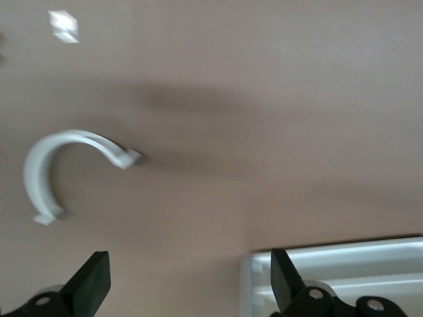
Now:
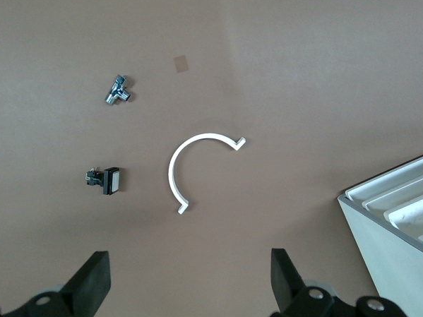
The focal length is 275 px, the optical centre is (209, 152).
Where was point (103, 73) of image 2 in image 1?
out of view
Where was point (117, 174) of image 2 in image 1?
out of view
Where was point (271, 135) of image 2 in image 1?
[177, 157]
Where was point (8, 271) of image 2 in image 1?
out of view
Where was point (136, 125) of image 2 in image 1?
[1, 98]
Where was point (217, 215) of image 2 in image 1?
[93, 235]
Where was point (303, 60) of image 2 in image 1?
[243, 62]
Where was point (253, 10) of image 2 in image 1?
out of view
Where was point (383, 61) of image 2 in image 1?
[364, 94]
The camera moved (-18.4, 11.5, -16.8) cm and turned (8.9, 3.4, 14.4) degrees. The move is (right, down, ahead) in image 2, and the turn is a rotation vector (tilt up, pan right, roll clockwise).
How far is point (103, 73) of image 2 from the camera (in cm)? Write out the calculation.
In image 1: out of view, so can't triangulate
Depth by eye ~ 53.0 cm
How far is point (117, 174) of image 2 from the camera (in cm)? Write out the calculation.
In image 1: out of view, so can't triangulate
Depth by eye ~ 54.4 cm
